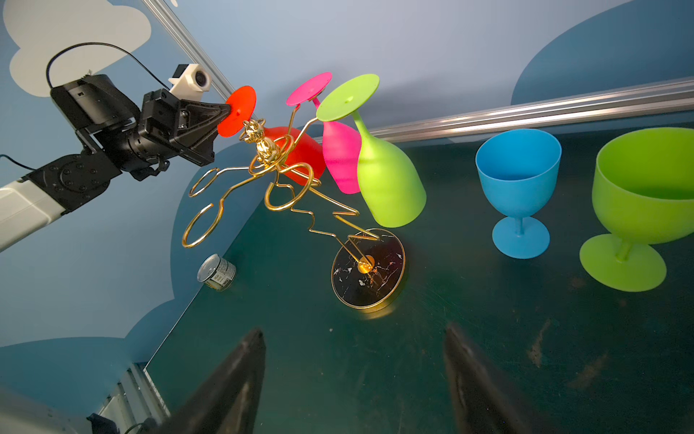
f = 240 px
Tell me if the small tin can at pixel <215, 273> would slide into a 4 cm opening without touching the sides. (Y/N) N
Tell which is farther away: the blue goblet at pixel <517, 158> or the small tin can at pixel <215, 273>. The small tin can is the more distant one.
